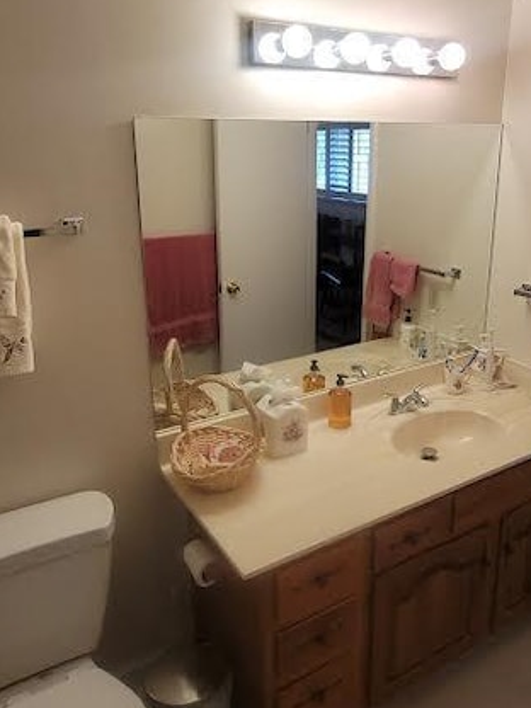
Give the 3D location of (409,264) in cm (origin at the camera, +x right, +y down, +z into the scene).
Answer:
(53, -34, 214)

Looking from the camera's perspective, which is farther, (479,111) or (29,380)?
(479,111)

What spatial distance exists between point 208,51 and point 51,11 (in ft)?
1.29

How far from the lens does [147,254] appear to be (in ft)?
5.22

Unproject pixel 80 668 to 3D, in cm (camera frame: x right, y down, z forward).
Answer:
(-47, 79, 162)

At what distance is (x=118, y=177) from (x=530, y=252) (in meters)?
1.50

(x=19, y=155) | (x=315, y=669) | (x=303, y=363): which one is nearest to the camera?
(x=19, y=155)

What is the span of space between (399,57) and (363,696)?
1900 mm

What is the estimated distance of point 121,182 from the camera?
1503 mm

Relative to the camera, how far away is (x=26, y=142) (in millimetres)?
1376

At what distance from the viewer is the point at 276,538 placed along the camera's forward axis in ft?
4.88

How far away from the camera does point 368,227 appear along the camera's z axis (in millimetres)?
2011

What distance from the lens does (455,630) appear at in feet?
6.34

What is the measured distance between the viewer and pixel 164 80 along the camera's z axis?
1475 millimetres

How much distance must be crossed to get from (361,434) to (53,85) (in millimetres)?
1349

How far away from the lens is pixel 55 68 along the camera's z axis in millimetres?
1358

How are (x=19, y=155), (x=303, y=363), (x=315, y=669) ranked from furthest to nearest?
(x=303, y=363), (x=315, y=669), (x=19, y=155)

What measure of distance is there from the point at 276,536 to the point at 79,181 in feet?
3.28

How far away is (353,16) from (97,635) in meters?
1.88

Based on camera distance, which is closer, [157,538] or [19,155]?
[19,155]

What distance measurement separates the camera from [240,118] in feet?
5.31

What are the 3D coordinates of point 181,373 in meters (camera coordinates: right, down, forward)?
(-0.24, 0.05, 1.77)

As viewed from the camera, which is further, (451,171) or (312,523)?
(451,171)
